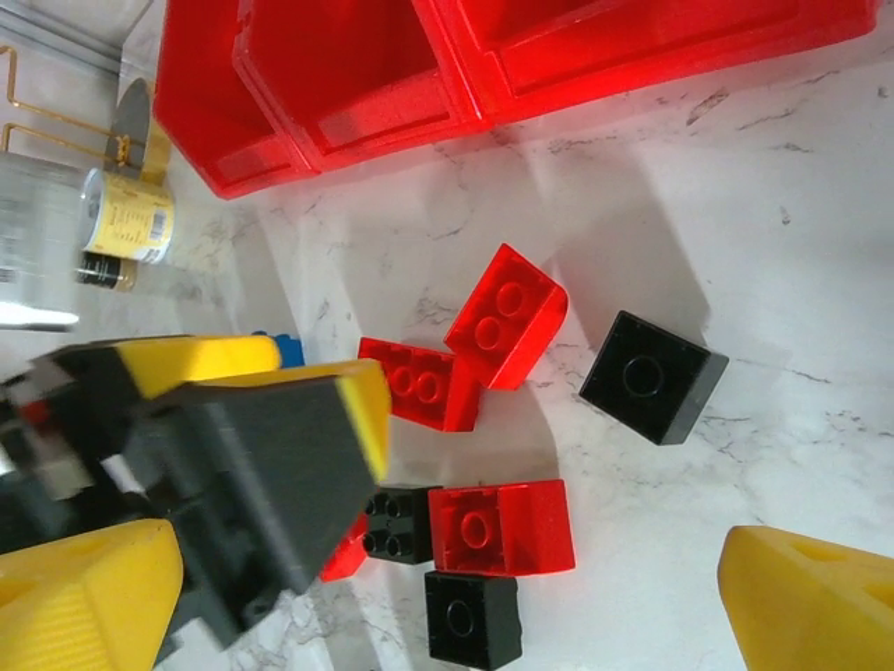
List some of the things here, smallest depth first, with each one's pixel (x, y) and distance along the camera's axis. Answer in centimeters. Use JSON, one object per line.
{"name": "black toy block", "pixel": [657, 382], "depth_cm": 16.7}
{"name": "red plastic bin", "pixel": [521, 59], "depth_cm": 18.9}
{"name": "red toy block", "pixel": [511, 530], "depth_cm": 19.6}
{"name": "black toy block", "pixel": [472, 621], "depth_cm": 20.2}
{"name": "red toy block", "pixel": [514, 312], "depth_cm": 20.7}
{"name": "red plastic bin", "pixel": [348, 81], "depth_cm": 29.4}
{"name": "red plastic bin", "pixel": [201, 102], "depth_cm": 35.7}
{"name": "yellow labeled can", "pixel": [122, 217], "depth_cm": 47.8}

